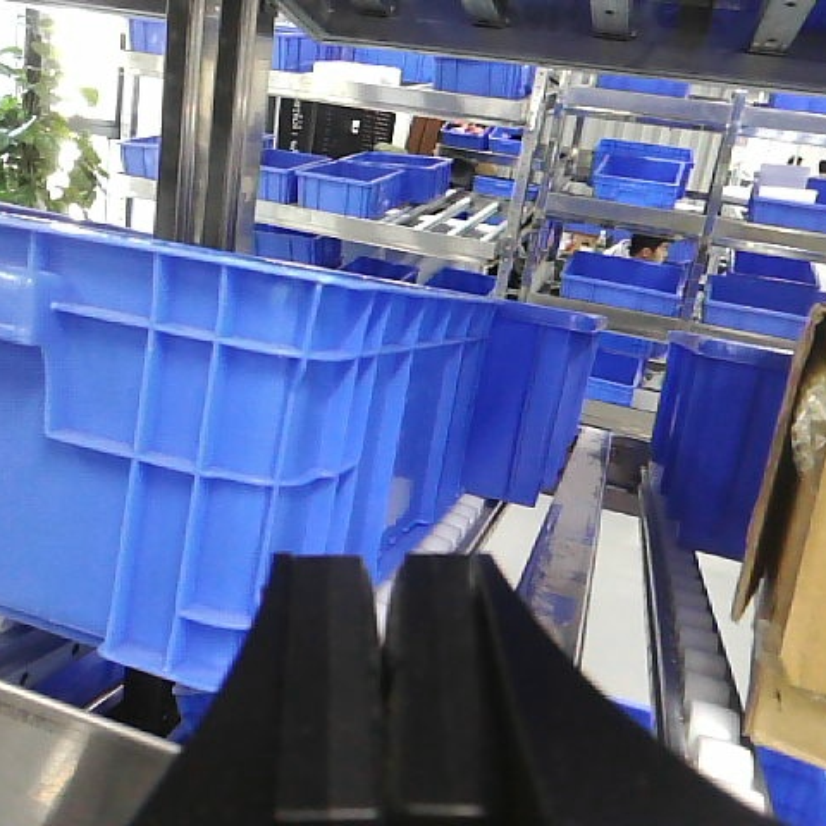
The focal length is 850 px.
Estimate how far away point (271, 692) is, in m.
0.087
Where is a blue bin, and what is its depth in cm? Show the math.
Position in the image: (541, 353)
Endpoints: (506, 500), (552, 309)
Apparent size = √((552 - 506)² + (500 - 309)²) = 196 px
True size ≈ 16.6 cm
Distance = focal length × true size / apparent size = 850 × 16.6 / 196 = 72.0 cm
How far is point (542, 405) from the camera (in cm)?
70.8
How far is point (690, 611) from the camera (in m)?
0.552
